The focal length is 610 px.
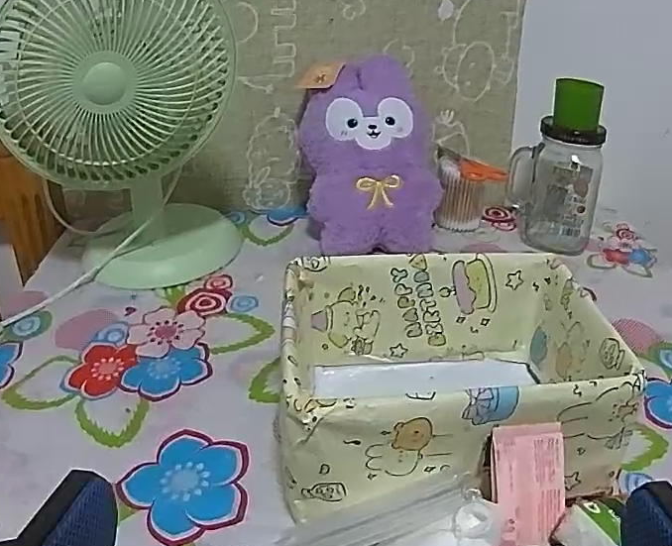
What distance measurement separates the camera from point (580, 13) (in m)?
0.648

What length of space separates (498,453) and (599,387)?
0.208ft

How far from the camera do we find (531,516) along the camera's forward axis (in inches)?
11.42

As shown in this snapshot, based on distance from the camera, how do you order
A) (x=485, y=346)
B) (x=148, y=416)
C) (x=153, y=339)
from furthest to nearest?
(x=153, y=339) → (x=485, y=346) → (x=148, y=416)

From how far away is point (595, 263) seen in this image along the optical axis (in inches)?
24.58

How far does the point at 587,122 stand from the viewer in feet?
1.898

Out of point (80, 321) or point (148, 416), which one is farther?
point (80, 321)

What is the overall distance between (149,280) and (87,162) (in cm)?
14.5

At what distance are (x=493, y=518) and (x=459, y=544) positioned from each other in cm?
2.1

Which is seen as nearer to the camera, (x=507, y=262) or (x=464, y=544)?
(x=464, y=544)

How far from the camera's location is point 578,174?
599 mm

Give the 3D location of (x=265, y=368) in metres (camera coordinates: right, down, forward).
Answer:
(-0.055, 0.074, 0.468)

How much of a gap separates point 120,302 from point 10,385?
0.144m

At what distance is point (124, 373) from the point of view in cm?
46.0

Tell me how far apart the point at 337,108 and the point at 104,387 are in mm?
362

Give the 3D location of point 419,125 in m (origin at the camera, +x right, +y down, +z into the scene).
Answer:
(0.088, -0.158, 0.632)

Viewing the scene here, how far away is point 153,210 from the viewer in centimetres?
60.7

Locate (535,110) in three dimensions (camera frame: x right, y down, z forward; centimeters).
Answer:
(24.4, -20.3, 70.6)

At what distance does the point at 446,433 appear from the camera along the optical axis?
29.4 centimetres

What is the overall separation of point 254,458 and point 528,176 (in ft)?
1.401

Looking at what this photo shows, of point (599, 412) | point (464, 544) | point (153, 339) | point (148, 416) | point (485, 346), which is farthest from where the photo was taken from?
point (153, 339)

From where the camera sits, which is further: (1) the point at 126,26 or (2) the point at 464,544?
(1) the point at 126,26

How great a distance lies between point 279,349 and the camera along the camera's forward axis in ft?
1.604
